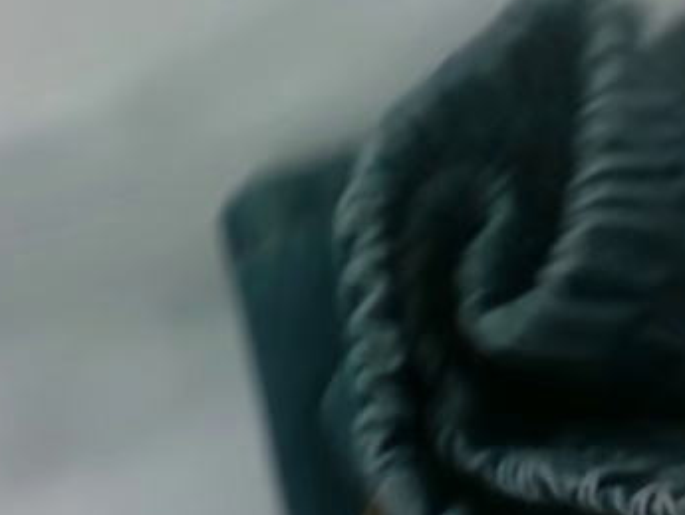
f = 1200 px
How long would a straight line from the surface at (181, 315) to the surface at (88, 488) be?
(A) 5.9 in (B) 3.4 in (C) 2.0 in
Answer: (C)
Does the surface at (175, 166) fall at a range of less than 7 in from the camera?
(A) Yes (B) No
Answer: (B)
What is the depth value of the surface at (46, 299)?
(A) 24.6 in (B) 12.6 in
Answer: (B)
Let me know the depth of the surface at (415, 60).
(A) 24.3 in (B) 13.3 in (C) 7.2 in
Answer: (B)
Is the surface at (181, 482) less than 30 in away from where the picture was taken?
(A) Yes (B) No
Answer: (A)
Where along the depth axis is the surface at (88, 488), counting from the camera?
(A) 5.7 in (B) 11.5 in (C) 2.9 in
Answer: (B)
